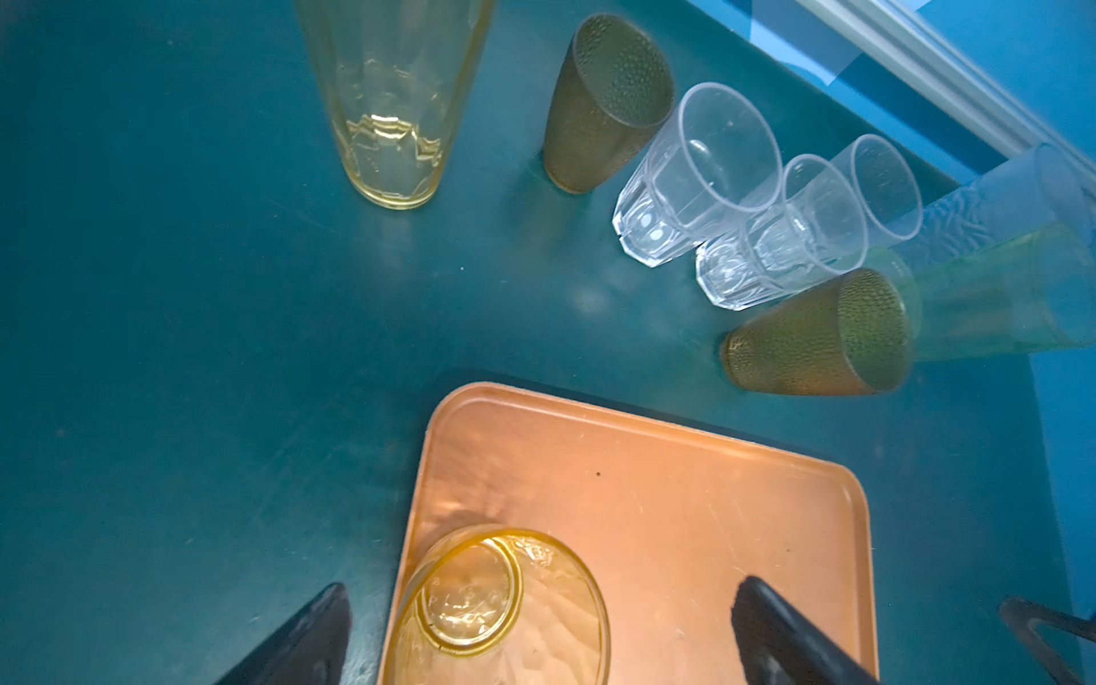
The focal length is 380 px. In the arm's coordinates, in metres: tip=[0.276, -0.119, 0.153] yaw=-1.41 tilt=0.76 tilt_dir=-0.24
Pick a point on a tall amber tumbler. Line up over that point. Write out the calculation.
Tall amber tumbler: pixel (394, 53)
Where the gripper would land: (452, 528)
Offset right in the picture ≈ -0.046 m
Offset up in the picture ≈ 0.168 m
Picture right, in the arm's axes = (cos(yaw), sin(yaw)) = (cos(-1.41), sin(-1.41)) = (0.160, -0.987)
Picture up, in the arm's axes = (-sin(yaw), cos(yaw)) = (0.987, 0.160)
Move = offset right * picture right + offset up * picture up = -0.046 * (0.160, -0.987) + 0.168 * (0.987, 0.160) = (0.158, 0.072) m
Goal = tip + move = (0.276, -0.119) + (0.158, 0.072) = (0.434, -0.047) m
Length of the move = sqrt(0.158^2 + 0.072^2) = 0.174 m
Lined up already (within 0.02 m)? 0.174 >= 0.02, so no
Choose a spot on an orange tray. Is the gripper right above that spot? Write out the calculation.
Orange tray: pixel (679, 507)
Where the gripper would land: (452, 528)
Offset right in the picture ≈ 0.160 m
Offset up in the picture ≈ 0.005 m
Picture right, in the arm's axes = (cos(yaw), sin(yaw)) = (cos(-1.41), sin(-1.41)) = (0.160, -0.987)
Picture up, in the arm's axes = (-sin(yaw), cos(yaw)) = (0.987, 0.160)
Move = offset right * picture right + offset up * picture up = 0.160 * (0.160, -0.987) + 0.005 * (0.987, 0.160) = (0.031, -0.157) m
Goal = tip + move = (0.276, -0.119) + (0.031, -0.157) = (0.307, -0.276) m
Length of the move = sqrt(0.031^2 + (-0.157)^2) = 0.160 m
Lined up (within 0.02 m)? 0.160 >= 0.02, so no
